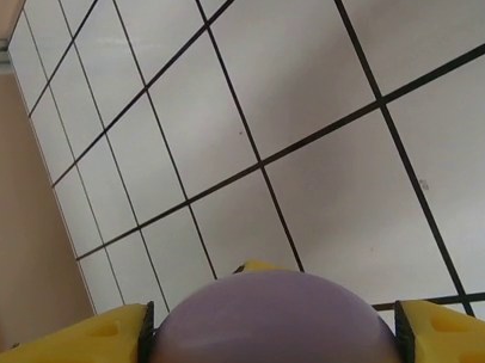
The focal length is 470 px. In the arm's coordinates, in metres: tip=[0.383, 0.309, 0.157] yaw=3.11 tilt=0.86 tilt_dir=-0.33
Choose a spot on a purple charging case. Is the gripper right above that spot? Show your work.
Purple charging case: pixel (277, 361)
Spot straight below the gripper: (275, 330)
Gap right in the image ≈ 0.011 m
Gap up in the image ≈ 0.004 m
Image right, in the arm's axes = (cos(yaw), sin(yaw)) = (cos(3.11), sin(3.11)) = (-1.000, 0.032)
Image up, in the arm's axes = (-sin(yaw), cos(yaw)) = (-0.032, -1.000)
Move = gap right · image right + gap up · image up = 0.011 · (-1.000, 0.032) + 0.004 · (-0.032, -1.000) = (-0.011, -0.004) m
New position = tip + move = (0.383, 0.309) + (-0.011, -0.004) = (0.372, 0.305) m
Length of the move = √((-0.011)² + (-0.004)²) = 0.012 m
Lined up (within 0.02 m)? 0.012 < 0.02, so yes
